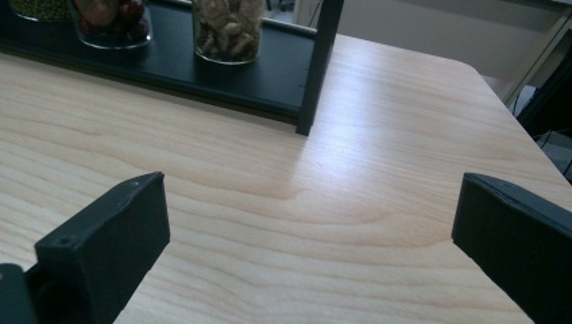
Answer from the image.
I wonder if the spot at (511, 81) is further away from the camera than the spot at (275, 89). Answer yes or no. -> yes
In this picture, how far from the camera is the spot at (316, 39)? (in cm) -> Close to 17.5 cm.
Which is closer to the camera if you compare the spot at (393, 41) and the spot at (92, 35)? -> Closer: the spot at (92, 35)
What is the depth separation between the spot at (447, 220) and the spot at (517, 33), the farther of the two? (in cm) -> Roughly 112.1 cm farther from the camera.
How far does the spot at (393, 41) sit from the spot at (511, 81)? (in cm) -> Close to 63.0 cm.
